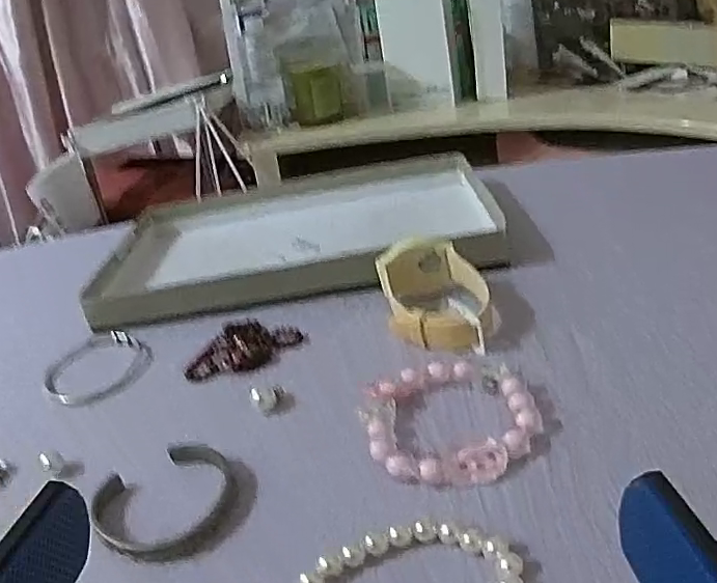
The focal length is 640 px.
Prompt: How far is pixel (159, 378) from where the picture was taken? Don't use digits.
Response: three hundred fifty-six millimetres

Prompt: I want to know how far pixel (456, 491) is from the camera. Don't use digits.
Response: two hundred forty-two millimetres

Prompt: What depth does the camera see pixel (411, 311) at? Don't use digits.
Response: three hundred thirty-five millimetres

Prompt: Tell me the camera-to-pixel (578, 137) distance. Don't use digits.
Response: eight hundred sixty-one millimetres

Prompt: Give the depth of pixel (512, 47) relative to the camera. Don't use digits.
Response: one thousand seventy-four millimetres

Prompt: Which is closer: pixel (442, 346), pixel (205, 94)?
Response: pixel (442, 346)

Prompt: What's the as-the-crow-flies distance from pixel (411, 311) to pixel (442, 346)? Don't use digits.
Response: twenty-five millimetres

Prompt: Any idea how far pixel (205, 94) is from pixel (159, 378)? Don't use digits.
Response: six hundred eight millimetres

